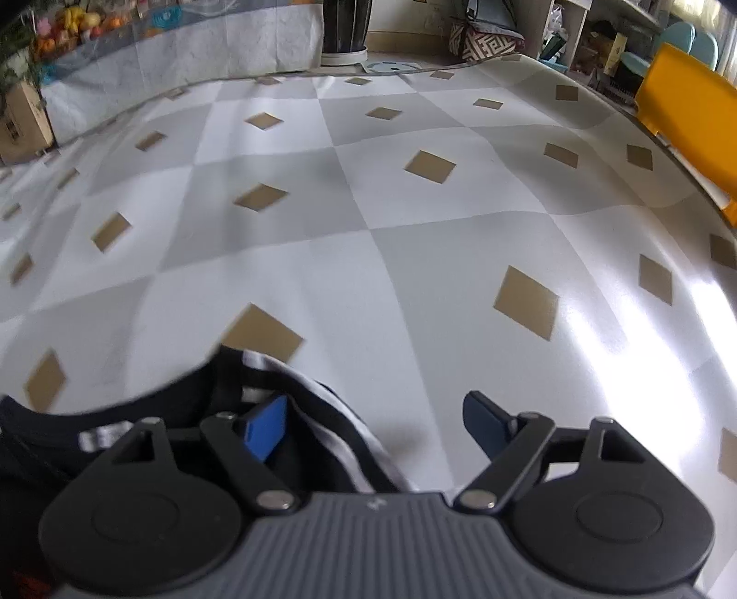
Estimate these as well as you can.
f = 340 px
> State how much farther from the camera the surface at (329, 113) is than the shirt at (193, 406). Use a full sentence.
The range offset of the surface at (329, 113) beyond the shirt at (193, 406) is 28.8 cm.
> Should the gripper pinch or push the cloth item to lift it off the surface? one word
Pinch
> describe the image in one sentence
A black gripper is over a shiny grey and white checked surface with brown diamonds, with a dark striped garment lying on it and household clutter in the background.
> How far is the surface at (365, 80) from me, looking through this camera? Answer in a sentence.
The distance between the camera and the surface at (365, 80) comes out to 55.2 cm.
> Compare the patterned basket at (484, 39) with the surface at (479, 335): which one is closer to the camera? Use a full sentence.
Between the patterned basket at (484, 39) and the surface at (479, 335), the lens is nearest to the surface at (479, 335).
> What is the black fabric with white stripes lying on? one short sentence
It is lying on the checked surface with the diamond pattern.
